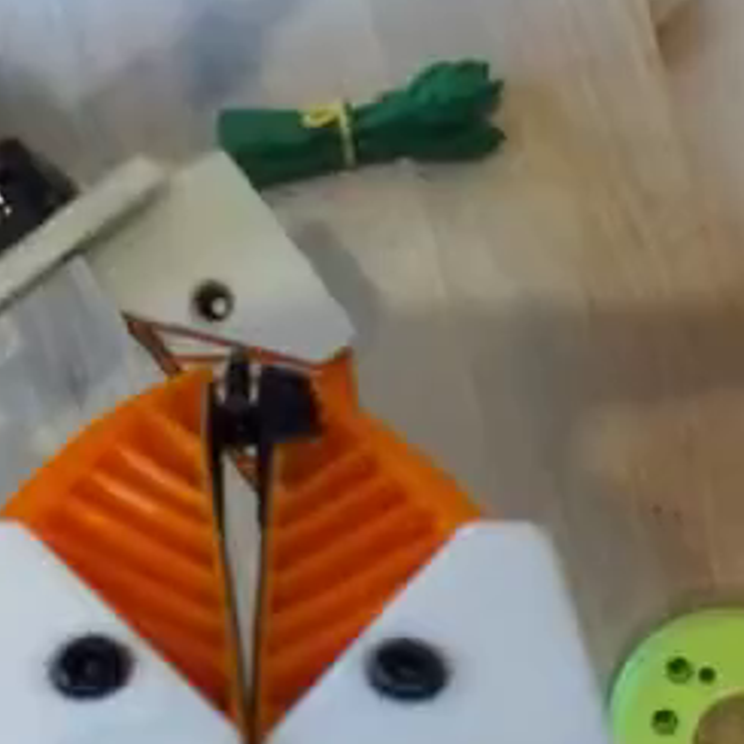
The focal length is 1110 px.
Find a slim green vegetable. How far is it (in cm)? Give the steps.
Location: (365, 116)
Endpoints: (221, 144), (500, 104)
Size in the image = √((500 - 221)² + (144 - 104)²) = 282 px
Actual size ≈ 10.1 cm
Distance = focal length · actual size / size in the image = 1110 · 10.1 / 282 = 39.8 cm
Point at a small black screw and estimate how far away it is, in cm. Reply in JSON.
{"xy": [265, 408], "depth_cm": 17.9}
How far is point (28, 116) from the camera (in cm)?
44.4
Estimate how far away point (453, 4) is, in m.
0.412
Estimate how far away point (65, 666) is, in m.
0.136
